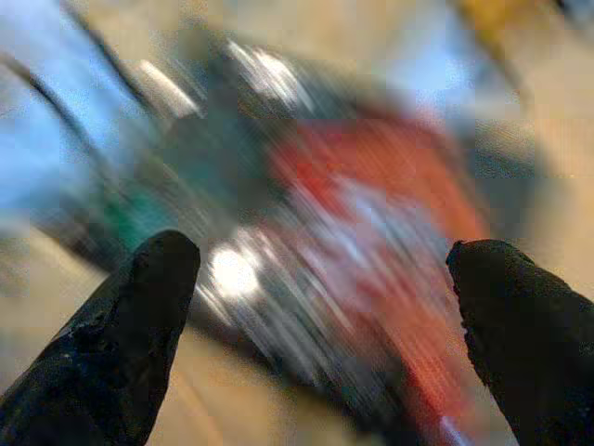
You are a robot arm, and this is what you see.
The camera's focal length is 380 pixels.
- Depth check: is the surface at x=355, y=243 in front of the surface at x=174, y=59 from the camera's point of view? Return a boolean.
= true
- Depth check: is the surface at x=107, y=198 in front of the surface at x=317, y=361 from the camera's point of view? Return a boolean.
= false
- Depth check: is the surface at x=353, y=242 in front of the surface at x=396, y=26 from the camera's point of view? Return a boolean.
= true
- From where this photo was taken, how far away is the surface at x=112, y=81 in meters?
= 0.222
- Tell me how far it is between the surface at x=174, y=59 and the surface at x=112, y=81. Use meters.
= 0.039
